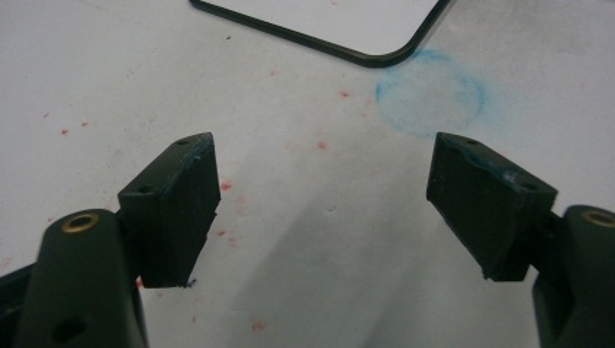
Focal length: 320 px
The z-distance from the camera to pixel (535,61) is 135 mm.
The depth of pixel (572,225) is 66 mm.
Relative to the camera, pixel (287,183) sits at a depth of 132 mm.
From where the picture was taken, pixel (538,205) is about 70 mm away.
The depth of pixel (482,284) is 101 mm.
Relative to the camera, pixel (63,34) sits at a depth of 222 mm.
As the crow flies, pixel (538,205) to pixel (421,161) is 56 mm.
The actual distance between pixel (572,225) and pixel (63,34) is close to 299 mm.
